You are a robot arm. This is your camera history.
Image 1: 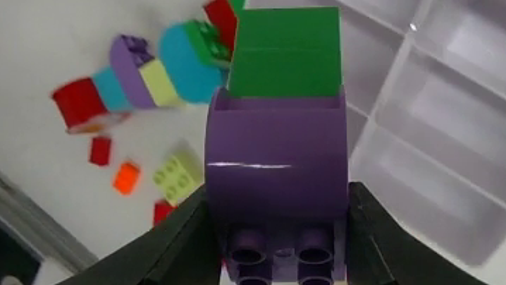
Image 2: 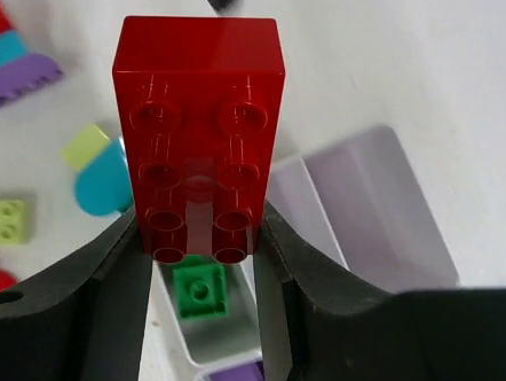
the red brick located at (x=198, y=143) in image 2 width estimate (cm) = 3.1
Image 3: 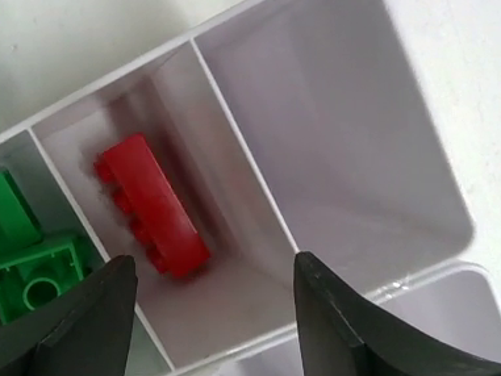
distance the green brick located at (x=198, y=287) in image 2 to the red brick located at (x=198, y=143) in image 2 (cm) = 21.9
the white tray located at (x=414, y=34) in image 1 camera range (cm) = 27.5
